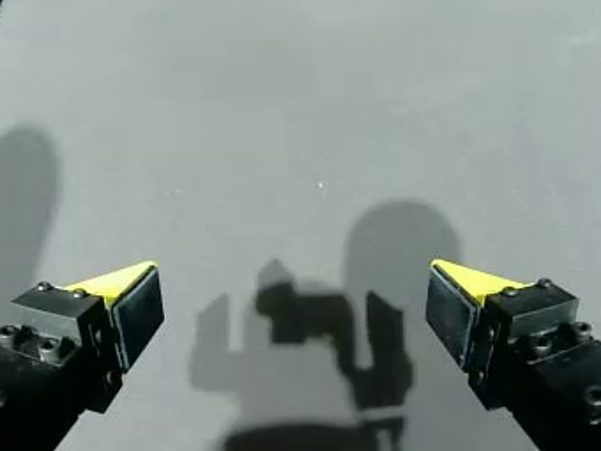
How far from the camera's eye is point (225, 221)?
9.70 inches

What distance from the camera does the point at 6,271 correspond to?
0.838ft

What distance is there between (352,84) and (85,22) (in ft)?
0.913

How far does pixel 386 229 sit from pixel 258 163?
0.095 m

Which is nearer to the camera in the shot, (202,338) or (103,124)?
(202,338)

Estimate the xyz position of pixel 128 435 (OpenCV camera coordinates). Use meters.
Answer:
(-0.121, 0.165, 0.226)

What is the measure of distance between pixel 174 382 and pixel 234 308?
0.070 m

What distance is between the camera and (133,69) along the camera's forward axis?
274 millimetres

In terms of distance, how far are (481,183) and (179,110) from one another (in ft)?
0.742

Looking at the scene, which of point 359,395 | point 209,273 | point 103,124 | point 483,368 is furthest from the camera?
point 103,124

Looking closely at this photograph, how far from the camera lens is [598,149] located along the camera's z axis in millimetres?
226

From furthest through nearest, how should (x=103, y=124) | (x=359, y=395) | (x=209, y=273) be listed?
1. (x=103, y=124)
2. (x=209, y=273)
3. (x=359, y=395)

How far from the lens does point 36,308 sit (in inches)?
2.80

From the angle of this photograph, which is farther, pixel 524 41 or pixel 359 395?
pixel 524 41

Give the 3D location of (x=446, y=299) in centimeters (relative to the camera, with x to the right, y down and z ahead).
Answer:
(4.2, 2.3, 10.4)

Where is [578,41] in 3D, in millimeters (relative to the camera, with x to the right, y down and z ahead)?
(258, -147, 240)

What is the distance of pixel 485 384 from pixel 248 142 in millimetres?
217

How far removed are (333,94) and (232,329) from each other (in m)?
0.176

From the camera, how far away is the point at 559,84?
23.7 centimetres

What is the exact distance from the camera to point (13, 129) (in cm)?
27.9

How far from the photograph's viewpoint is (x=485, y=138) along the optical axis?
0.781 ft

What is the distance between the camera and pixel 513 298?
7.9 cm

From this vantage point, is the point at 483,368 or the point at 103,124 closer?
the point at 483,368
